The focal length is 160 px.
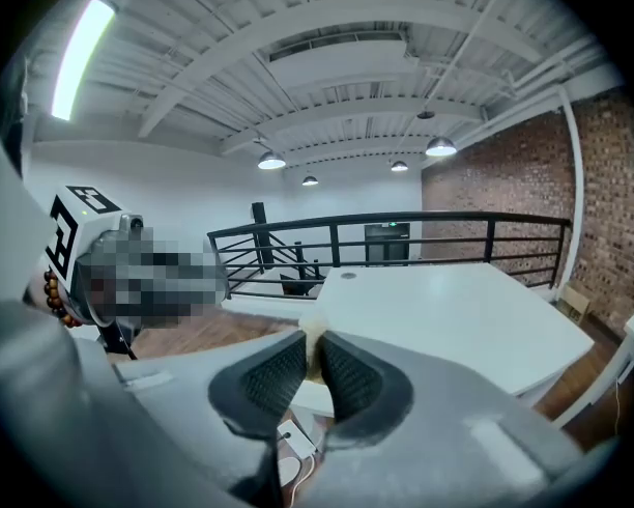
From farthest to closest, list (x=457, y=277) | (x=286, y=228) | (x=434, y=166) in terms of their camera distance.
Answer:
(x=434, y=166) > (x=286, y=228) > (x=457, y=277)

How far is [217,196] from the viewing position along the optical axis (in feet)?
9.871

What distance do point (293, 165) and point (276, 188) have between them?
4.005 feet

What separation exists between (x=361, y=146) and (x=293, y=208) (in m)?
3.539

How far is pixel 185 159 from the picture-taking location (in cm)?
212.4

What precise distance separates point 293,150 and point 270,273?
12.679ft

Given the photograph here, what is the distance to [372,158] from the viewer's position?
515.9 centimetres

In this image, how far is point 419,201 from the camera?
5422 millimetres

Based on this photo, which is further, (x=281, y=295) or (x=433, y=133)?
(x=433, y=133)

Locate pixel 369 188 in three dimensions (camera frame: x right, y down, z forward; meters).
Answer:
(2.006, -2.518, 5.570)

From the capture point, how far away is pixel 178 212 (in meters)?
2.196

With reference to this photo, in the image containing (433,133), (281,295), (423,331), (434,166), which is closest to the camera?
(423,331)

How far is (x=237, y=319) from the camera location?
5.190ft

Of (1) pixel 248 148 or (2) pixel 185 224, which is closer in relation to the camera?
(2) pixel 185 224

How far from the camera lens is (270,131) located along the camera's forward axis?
2542 millimetres

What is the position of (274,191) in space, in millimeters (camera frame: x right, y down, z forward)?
(-1547, -2263, 5301)

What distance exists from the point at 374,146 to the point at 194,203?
4.722 meters

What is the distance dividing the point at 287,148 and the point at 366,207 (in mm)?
3554

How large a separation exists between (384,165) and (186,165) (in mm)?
6062

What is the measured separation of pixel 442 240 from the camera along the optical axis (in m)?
1.078

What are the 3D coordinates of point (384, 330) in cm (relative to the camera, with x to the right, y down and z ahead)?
(16.4, 18.4, 33.9)

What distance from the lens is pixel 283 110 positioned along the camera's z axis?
2267 millimetres

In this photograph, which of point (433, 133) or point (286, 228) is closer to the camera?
point (286, 228)
